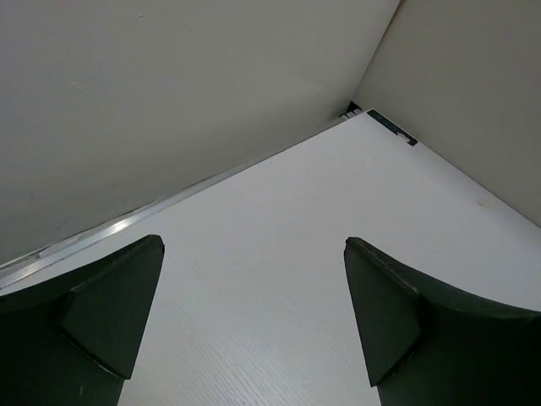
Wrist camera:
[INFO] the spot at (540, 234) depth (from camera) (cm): 55
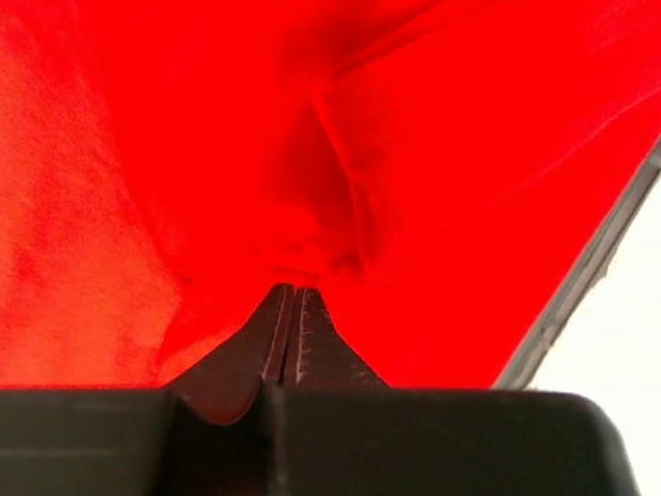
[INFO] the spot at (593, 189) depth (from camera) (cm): 19
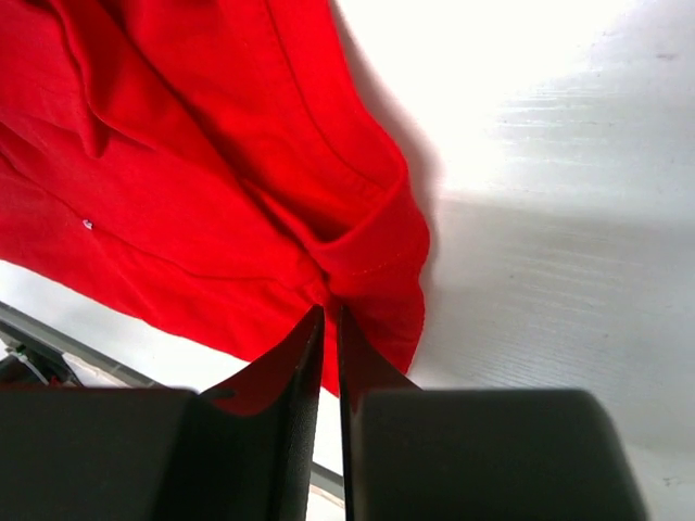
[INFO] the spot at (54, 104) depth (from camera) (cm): 16
